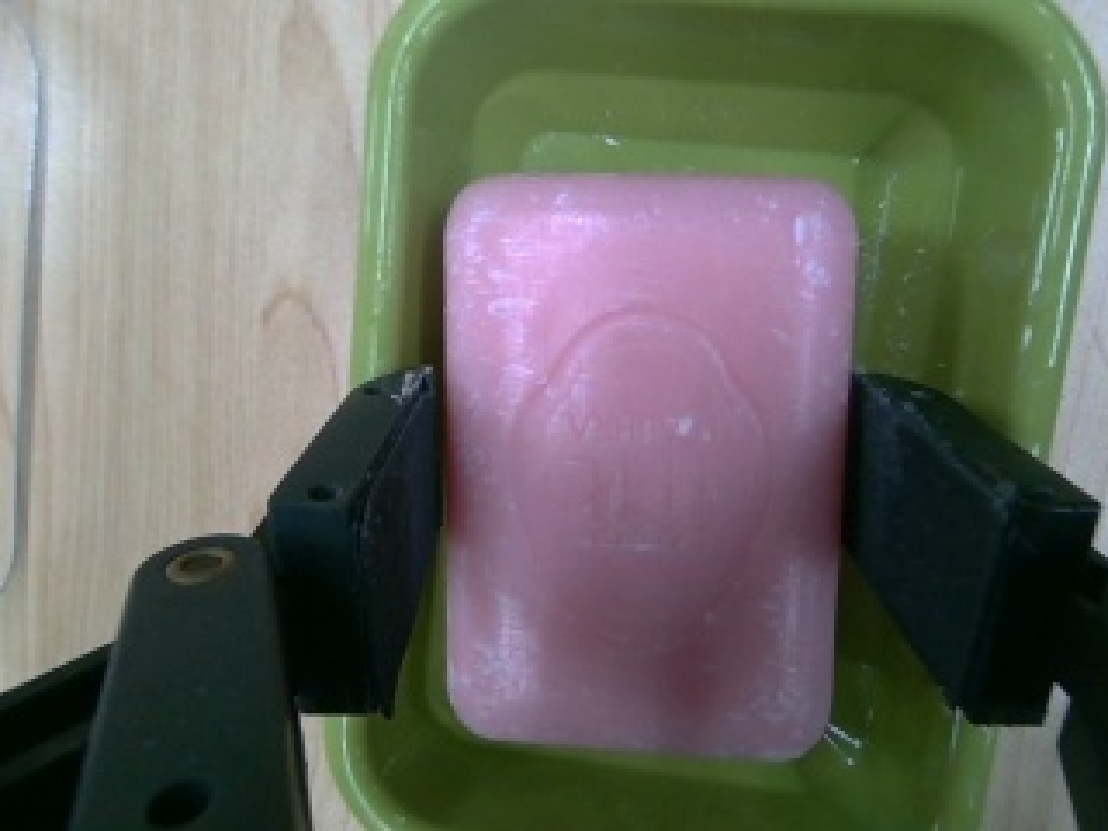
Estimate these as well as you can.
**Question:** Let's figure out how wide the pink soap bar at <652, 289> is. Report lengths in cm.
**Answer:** My estimate is 4 centimetres.

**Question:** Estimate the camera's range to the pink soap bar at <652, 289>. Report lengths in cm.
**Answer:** Roughly 8 centimetres from the viewpoint.

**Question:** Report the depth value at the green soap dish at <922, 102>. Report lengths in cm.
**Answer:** I'd say 11 centimetres.

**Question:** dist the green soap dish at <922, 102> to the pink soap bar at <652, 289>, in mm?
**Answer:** Best guess: 59 millimetres.

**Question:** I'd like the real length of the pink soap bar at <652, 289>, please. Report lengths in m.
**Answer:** I'd guess 0.06 metres.

